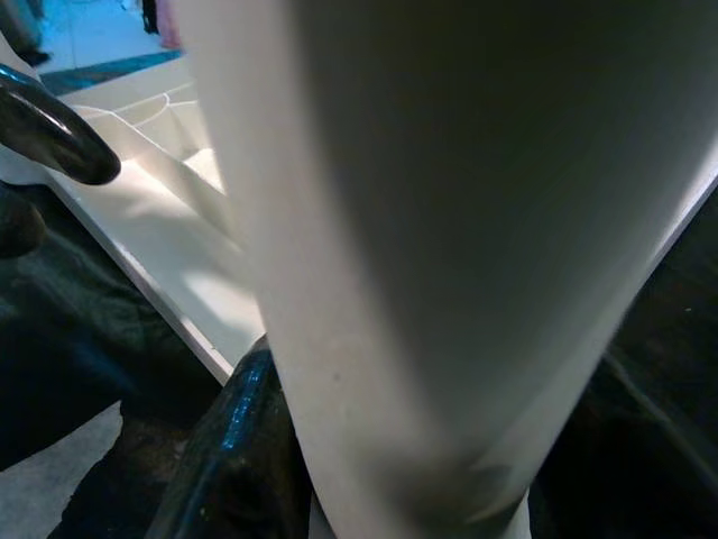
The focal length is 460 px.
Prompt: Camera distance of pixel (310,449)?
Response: Looks like 5.9cm.

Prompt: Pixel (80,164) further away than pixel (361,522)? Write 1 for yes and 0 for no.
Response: 1

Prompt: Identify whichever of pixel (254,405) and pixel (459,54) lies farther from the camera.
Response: The farther one is pixel (254,405).

